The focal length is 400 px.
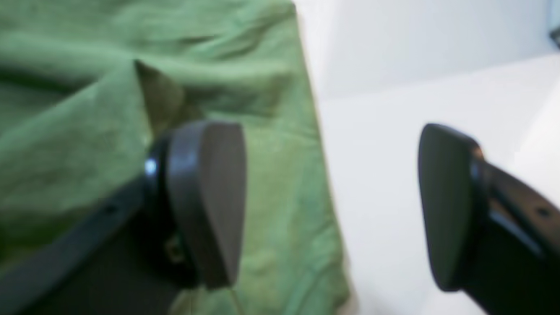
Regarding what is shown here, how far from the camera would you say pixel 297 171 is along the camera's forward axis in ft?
0.710

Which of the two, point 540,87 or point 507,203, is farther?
point 540,87

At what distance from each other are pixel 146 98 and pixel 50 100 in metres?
0.044

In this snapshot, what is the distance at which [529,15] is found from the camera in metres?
0.268

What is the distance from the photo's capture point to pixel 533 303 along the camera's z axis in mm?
64

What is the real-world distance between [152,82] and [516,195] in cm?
16.1

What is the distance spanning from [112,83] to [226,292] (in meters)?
0.108

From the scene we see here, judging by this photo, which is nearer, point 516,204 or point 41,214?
point 516,204

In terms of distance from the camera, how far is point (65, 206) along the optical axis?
7.27 inches

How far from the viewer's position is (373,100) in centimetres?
23.7

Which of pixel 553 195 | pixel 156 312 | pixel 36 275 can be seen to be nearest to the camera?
pixel 36 275

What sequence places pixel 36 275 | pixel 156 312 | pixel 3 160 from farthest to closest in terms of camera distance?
1. pixel 3 160
2. pixel 156 312
3. pixel 36 275

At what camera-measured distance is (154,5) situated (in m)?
0.210

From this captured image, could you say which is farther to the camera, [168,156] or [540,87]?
[540,87]

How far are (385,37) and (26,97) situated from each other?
192mm

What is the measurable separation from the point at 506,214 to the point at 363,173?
154mm

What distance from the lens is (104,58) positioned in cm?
19.7

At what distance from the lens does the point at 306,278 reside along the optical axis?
0.205 meters

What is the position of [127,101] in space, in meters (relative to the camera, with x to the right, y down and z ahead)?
(-0.064, -0.024, 0.182)

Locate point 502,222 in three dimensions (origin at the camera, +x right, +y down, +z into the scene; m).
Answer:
(0.043, 0.013, 0.072)

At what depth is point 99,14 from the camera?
204mm

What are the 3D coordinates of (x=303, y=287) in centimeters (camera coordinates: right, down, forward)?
(1.3, 6.8, 20.4)

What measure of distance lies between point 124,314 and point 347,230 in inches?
6.11
